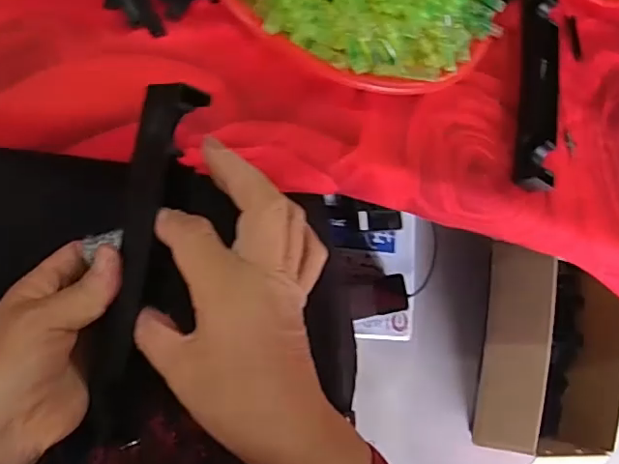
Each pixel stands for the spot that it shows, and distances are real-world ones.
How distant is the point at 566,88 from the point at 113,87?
1.351ft

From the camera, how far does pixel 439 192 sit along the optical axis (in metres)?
0.458

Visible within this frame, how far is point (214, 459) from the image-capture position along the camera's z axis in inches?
12.89

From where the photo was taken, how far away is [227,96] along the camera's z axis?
383 mm

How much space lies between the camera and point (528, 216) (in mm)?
494

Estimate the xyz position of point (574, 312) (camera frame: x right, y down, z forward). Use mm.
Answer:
(545, 133, 1116)

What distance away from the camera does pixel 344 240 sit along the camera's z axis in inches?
33.72

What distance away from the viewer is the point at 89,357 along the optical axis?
1.013 ft

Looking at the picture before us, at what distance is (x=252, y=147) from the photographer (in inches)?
15.42

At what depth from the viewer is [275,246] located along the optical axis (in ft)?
0.940

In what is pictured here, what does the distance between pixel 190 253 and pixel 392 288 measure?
22.94 inches

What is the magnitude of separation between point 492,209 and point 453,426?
59.1cm

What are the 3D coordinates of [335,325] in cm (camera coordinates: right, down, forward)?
(2.1, 7.4, 48.0)

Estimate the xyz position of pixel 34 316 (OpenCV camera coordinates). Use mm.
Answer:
(-137, 41, 273)

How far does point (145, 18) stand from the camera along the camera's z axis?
37.5 centimetres
